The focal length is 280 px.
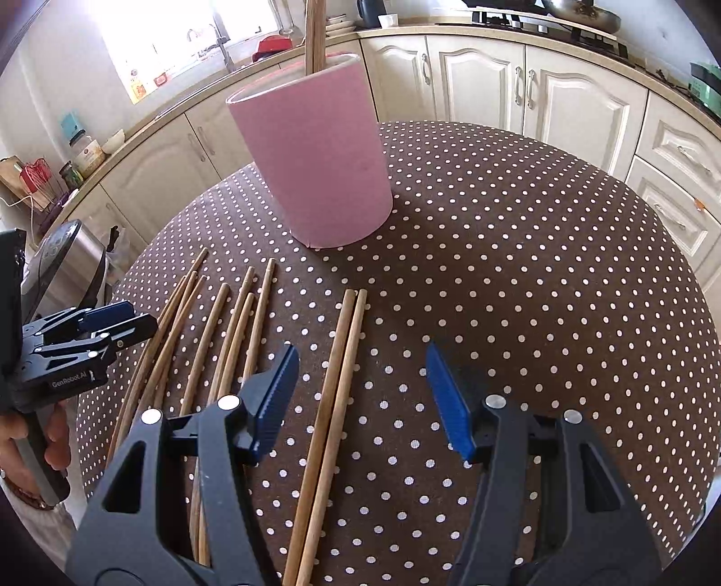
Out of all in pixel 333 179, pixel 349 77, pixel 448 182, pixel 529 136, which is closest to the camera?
pixel 349 77

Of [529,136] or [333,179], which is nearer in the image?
[333,179]

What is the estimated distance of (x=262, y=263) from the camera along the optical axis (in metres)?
0.183

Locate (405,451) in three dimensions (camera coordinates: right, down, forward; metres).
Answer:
(0.018, 0.072, 0.099)

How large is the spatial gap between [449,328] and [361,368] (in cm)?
4.6

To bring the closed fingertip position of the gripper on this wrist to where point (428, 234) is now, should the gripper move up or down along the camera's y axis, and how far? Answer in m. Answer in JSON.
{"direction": "up", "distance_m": 0.064}

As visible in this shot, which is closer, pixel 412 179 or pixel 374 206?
pixel 374 206

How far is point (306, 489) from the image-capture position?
0.093 metres

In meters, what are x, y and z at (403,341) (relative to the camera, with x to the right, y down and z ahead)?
(0.020, 0.030, 0.130)

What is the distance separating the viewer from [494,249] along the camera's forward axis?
14.9cm

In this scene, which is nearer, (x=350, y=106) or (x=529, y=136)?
(x=350, y=106)

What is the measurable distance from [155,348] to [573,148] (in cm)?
103.2

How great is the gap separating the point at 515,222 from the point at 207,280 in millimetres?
222

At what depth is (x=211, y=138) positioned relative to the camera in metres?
0.842

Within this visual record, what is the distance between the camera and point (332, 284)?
0.160 m

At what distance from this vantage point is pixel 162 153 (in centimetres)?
74.5

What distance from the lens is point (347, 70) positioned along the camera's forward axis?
0.102 metres

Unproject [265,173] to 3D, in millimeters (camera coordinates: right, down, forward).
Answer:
(-56, -62, 148)

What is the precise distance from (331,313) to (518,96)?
940 mm

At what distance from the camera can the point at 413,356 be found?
4.89 inches

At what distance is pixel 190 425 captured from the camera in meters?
0.066

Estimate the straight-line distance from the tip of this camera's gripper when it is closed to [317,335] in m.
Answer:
0.028

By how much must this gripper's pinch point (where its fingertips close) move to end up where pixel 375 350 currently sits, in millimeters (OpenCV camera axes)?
(5, -2, 1)

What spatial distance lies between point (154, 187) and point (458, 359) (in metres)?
1.132

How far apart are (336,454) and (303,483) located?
2.1 centimetres

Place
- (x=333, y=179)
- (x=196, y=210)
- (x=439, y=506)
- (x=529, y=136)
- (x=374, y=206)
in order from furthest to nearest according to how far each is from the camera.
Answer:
1. (x=529, y=136)
2. (x=196, y=210)
3. (x=374, y=206)
4. (x=333, y=179)
5. (x=439, y=506)

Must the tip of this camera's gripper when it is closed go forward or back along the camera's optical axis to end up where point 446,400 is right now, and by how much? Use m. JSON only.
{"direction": "back", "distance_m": 0.044}
